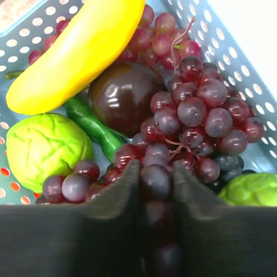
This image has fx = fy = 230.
What's the range from the camera to the glossy dark maroon round fruit @ [124, 95]?
a) 77mm b) 168mm c) 365mm d) 35mm
Answer: b) 168mm
What's the range from the camera to the yellow banana @ [81, 52]?
a) 301mm b) 158mm
Answer: b) 158mm
What's the range from the camera to the surface at [1, 231]?
a) 71mm b) 34mm
Answer: b) 34mm
What's the range from the camera to the long green vegetable @ [92, 124]?
a) 216mm b) 1708mm c) 430mm d) 857mm
Answer: a) 216mm
